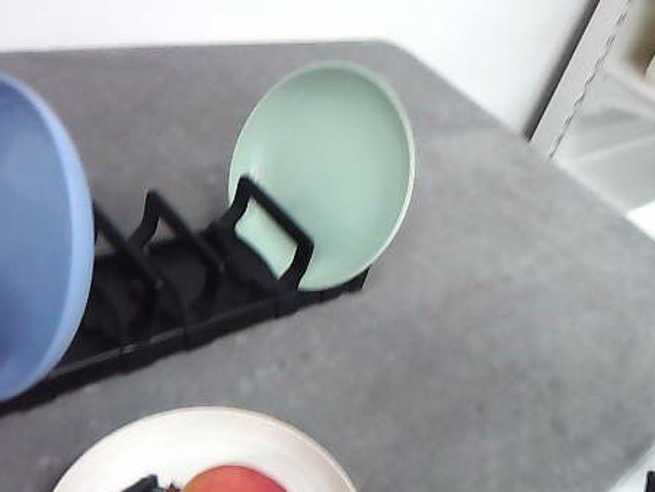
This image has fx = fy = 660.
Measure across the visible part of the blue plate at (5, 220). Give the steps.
Actual size ≈ 19.6 cm
Opposite edges: (6, 76), (6, 398)
Apparent size = 398 - 76 = 322 px
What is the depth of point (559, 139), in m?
1.781
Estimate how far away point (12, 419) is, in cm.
45.4
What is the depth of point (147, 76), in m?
0.824
